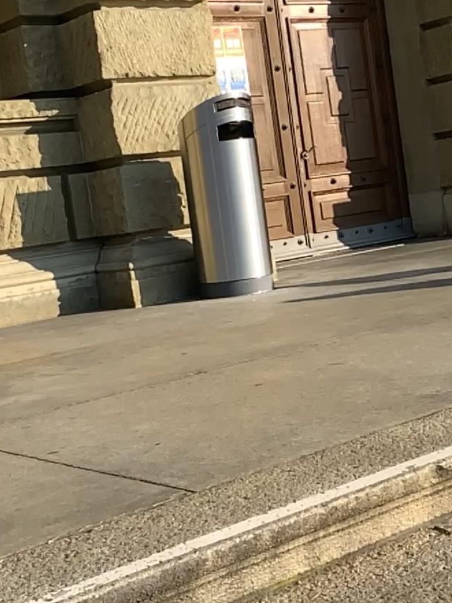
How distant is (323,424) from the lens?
3.00m

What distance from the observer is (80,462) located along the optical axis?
2.85 meters

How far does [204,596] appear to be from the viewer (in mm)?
2197

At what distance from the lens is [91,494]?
8.47 ft

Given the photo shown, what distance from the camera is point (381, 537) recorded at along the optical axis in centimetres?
243

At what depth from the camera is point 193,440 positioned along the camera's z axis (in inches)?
117
